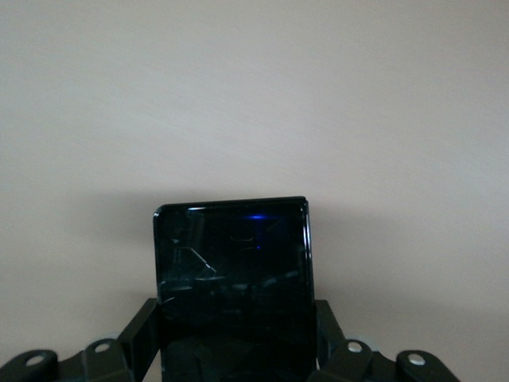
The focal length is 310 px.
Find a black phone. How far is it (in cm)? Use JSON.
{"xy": [234, 268], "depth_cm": 13.2}
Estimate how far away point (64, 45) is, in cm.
18.4
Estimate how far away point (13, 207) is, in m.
0.190
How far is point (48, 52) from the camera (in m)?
0.184
